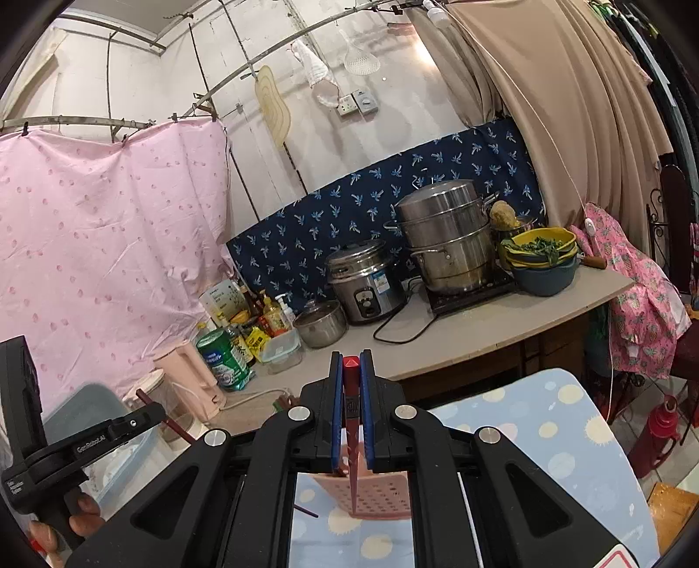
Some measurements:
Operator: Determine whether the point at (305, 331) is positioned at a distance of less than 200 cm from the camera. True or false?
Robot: true
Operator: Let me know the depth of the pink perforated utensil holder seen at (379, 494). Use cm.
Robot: 28.7
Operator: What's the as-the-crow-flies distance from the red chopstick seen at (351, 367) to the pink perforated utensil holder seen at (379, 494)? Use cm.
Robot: 30.1
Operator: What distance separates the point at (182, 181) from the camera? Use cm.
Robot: 93.1
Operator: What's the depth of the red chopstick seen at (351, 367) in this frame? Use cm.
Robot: 10.6
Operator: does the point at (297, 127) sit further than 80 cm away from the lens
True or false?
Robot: true
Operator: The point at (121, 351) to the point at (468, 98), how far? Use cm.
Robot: 159.5
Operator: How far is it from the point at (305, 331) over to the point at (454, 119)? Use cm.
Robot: 112.6
